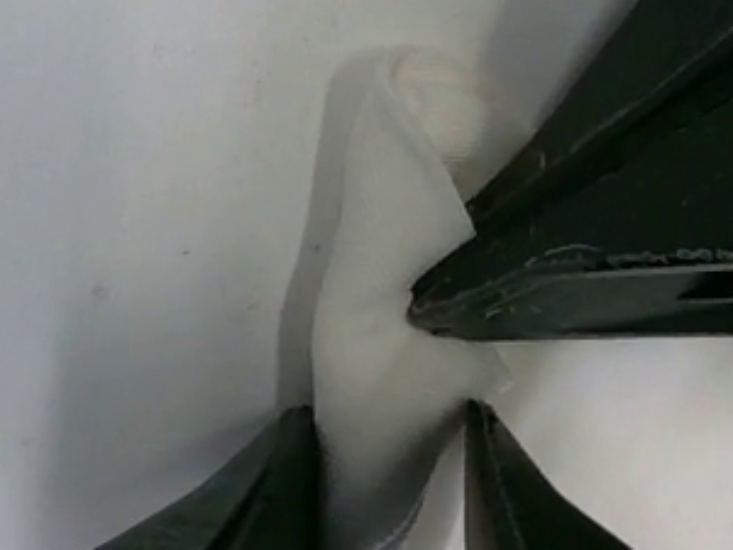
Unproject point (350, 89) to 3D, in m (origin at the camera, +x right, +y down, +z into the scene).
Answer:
(-0.002, -0.026, 0.136)

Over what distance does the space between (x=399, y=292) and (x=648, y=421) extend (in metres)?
0.057

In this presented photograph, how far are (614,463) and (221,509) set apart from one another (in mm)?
89

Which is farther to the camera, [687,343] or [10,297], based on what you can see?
[687,343]

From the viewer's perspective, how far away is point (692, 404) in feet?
0.543

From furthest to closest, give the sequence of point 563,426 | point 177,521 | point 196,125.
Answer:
point 563,426
point 196,125
point 177,521

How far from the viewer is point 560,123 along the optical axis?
0.119 metres

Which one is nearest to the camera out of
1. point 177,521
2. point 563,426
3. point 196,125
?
point 177,521

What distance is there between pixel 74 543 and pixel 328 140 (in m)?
0.074

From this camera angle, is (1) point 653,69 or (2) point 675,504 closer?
(1) point 653,69

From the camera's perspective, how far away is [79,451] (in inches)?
5.70

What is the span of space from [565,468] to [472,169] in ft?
0.187

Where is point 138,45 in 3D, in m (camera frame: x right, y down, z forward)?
(-0.030, -0.030, 0.129)

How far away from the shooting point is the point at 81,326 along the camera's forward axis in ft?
0.456

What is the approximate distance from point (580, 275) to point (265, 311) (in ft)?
0.174

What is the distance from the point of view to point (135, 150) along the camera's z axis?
0.436 ft

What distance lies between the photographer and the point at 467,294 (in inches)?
4.96

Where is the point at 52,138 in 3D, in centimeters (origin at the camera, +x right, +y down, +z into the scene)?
(-4.1, -1.8, 13.0)

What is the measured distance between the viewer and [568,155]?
4.56 inches

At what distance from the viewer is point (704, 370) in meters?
0.164

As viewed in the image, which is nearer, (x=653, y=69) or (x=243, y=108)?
(x=653, y=69)

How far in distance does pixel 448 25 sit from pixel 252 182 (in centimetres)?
3.5

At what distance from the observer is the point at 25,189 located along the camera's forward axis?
13.2 cm
